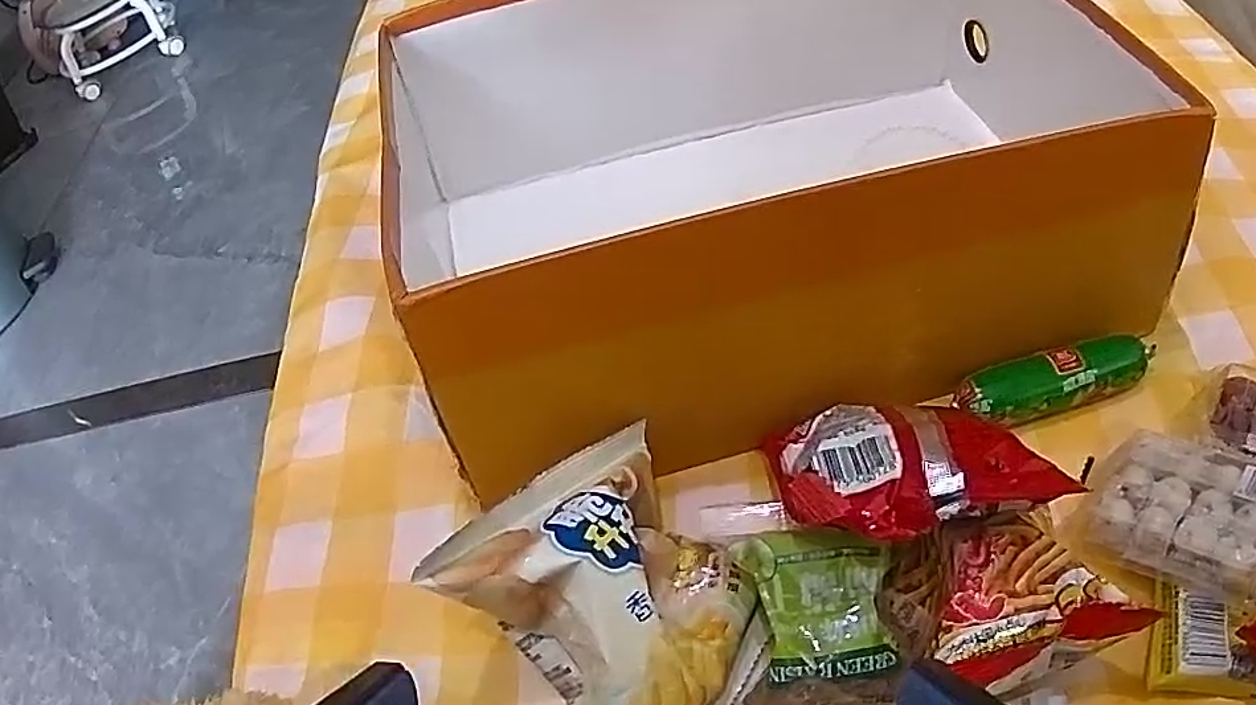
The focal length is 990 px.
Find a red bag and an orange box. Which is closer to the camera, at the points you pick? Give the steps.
Red bag: pixel (860, 470), depth ≈ 28.1 cm
Orange box: pixel (625, 135), depth ≈ 49.9 cm
Compare the depths: 28.1 < 49.9
Closer: red bag
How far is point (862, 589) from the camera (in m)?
0.292
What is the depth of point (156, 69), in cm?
168.5
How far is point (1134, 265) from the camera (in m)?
0.351
